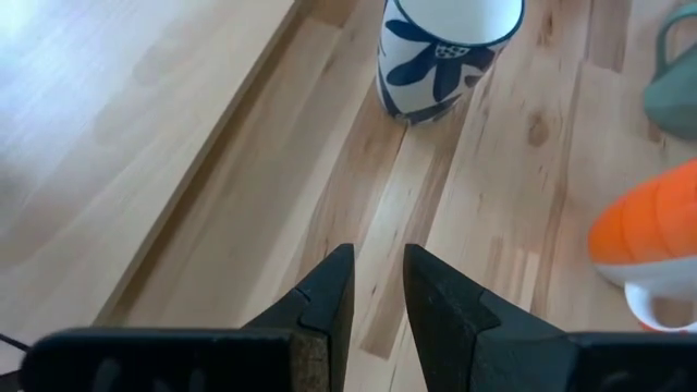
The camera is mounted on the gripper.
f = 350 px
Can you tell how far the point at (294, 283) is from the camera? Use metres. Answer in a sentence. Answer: Along the camera's viewing axis, the point at (294, 283) is 0.247 metres out.
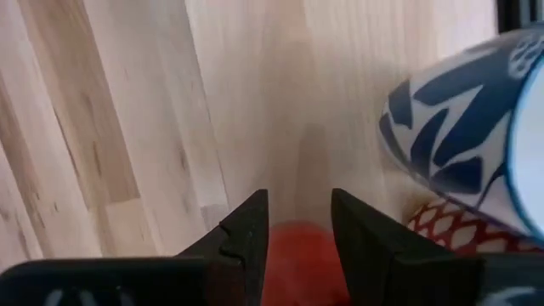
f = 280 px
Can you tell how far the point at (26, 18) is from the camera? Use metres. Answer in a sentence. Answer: Along the camera's viewing axis, the point at (26, 18) is 0.196 metres out.
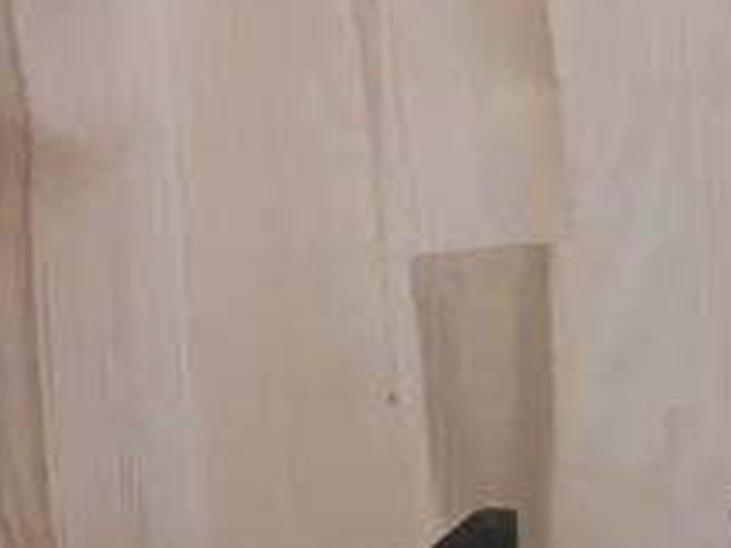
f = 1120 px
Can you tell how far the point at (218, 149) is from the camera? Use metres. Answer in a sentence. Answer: Along the camera's viewing axis, the point at (218, 149) is 0.266 metres out.
